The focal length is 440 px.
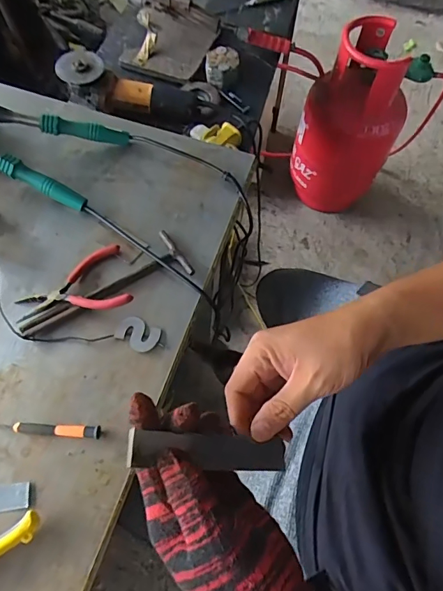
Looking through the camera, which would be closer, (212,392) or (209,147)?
(209,147)

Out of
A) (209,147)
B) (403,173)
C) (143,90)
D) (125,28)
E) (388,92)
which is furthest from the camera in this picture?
(403,173)

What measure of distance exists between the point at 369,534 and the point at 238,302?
39.57 inches

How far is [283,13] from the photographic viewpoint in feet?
3.611

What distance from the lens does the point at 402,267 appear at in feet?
4.993

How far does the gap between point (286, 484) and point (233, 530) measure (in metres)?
0.199

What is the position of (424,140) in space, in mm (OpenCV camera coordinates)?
(805, -614, 1739)

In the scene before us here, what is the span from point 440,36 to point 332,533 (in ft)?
8.000

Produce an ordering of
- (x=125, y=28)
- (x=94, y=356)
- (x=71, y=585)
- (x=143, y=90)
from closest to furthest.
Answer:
(x=71, y=585)
(x=94, y=356)
(x=143, y=90)
(x=125, y=28)

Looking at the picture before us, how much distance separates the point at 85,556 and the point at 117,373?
0.630ft

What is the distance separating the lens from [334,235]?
1.561m

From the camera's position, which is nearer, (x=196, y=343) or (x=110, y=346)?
(x=110, y=346)

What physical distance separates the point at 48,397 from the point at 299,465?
295 mm

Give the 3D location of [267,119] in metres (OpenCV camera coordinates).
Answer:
(0.171, -0.660, 1.638)

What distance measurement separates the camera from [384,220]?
5.159 ft

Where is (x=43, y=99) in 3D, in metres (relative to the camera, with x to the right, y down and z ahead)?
(-0.286, -0.315, 0.706)

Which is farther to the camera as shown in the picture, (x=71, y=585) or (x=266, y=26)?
(x=266, y=26)

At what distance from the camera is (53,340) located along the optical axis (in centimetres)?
54.2

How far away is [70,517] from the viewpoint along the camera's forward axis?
460mm

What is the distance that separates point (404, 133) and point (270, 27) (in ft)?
2.954

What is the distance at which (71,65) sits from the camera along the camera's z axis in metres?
0.860

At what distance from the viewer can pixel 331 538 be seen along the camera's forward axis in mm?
416

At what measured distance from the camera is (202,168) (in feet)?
2.195
